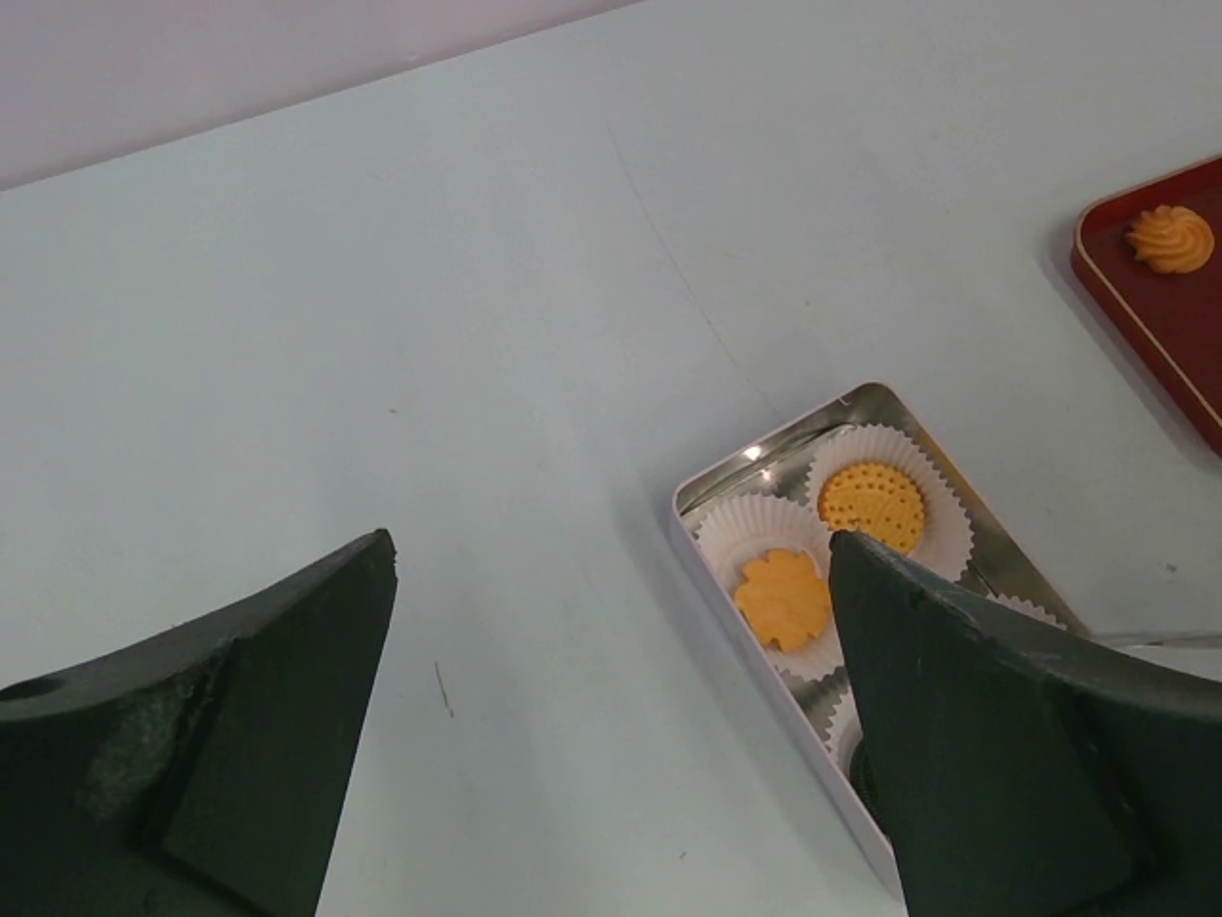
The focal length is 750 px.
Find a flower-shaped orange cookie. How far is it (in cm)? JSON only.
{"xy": [783, 598], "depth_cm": 32.7}
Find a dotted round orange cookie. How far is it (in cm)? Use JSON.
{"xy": [873, 505], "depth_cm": 34.1}
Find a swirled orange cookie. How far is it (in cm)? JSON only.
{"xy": [1169, 237], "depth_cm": 39.0}
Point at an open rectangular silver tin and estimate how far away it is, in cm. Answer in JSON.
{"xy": [764, 457], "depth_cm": 34.0}
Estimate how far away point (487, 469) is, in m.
0.373
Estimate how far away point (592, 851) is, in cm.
31.0
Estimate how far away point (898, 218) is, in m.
0.419
